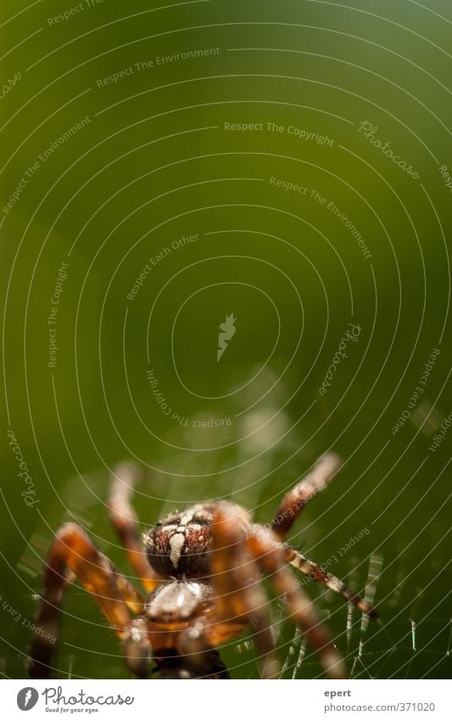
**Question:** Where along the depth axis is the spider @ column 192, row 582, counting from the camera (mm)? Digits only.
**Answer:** 76

